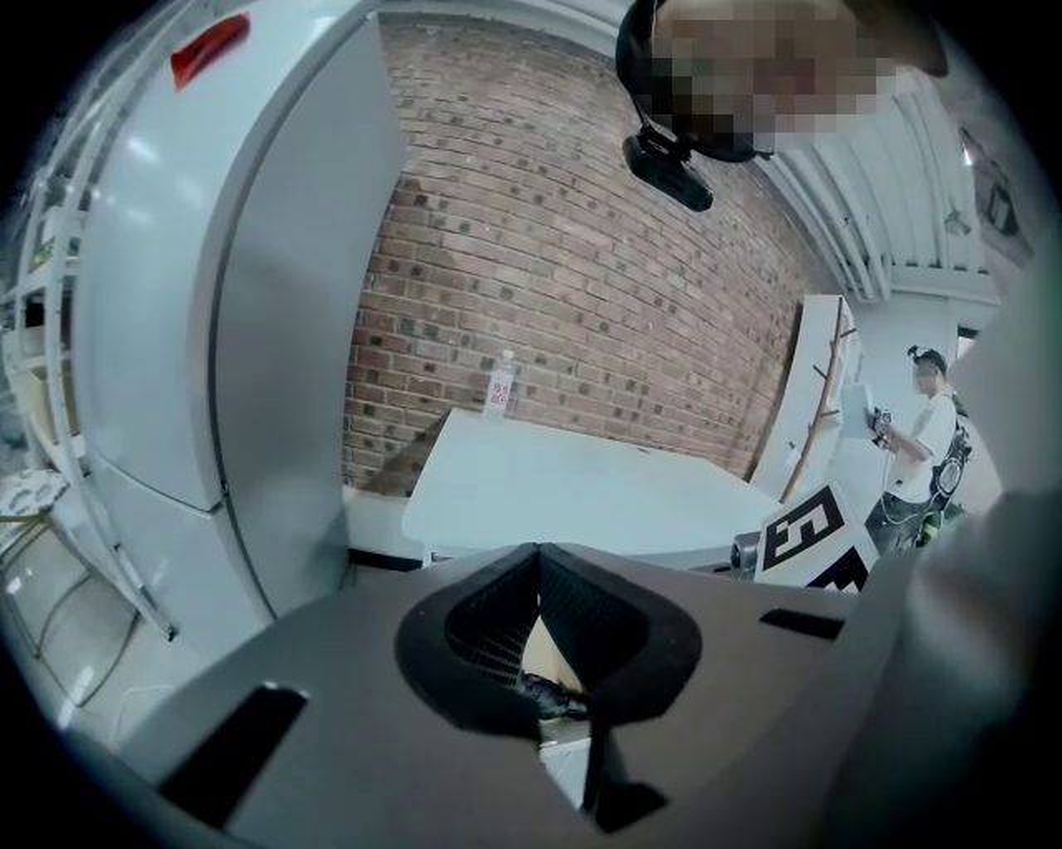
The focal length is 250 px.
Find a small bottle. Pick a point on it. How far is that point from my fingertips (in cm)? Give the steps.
Where the fingertips would meet: pixel (550, 535), depth ≈ 11.0 cm
Small bottle: pixel (503, 372), depth ≈ 70.4 cm
Ahead = object depth - fingertip depth = 70.4 - 11.0 = 59.4 cm
Right of the fingertips ≈ -9.3 cm
Down from the fingertips ≈ -19.3 cm
Total distance = √(ahead² + right² + down²) = √(59.4² + (-9.3)² + (-19.3)²) = 63.1 cm
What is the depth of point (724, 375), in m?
1.040
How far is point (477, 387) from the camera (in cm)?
80.2
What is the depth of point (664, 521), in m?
0.447
